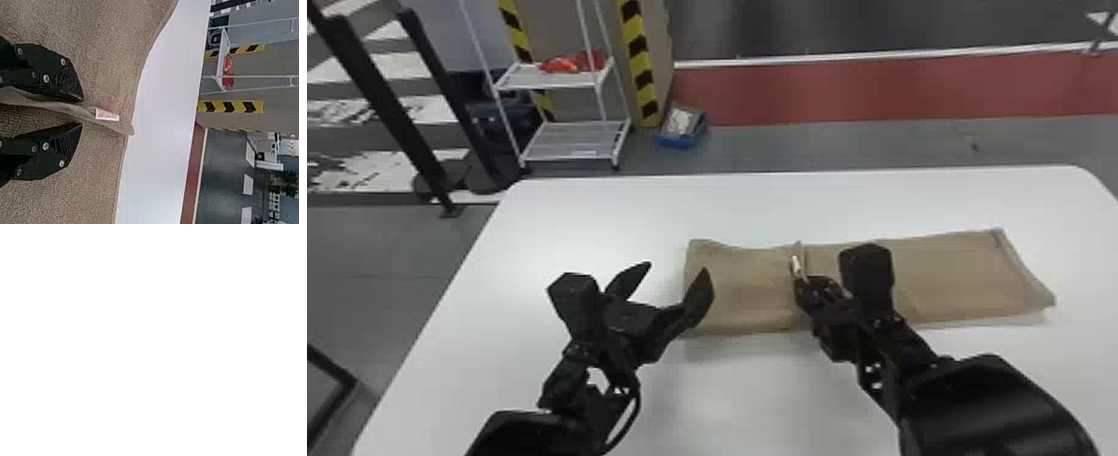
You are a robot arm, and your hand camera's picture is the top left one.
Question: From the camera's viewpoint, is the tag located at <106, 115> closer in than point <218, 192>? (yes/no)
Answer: yes

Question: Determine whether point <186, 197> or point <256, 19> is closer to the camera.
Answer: point <256, 19>

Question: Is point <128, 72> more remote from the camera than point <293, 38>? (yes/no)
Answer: no

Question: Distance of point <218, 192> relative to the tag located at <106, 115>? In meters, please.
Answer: 3.94

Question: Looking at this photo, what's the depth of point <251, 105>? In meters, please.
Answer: 1.87

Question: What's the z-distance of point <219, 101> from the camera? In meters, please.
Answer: 2.03

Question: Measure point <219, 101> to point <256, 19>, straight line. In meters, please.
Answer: 1.00

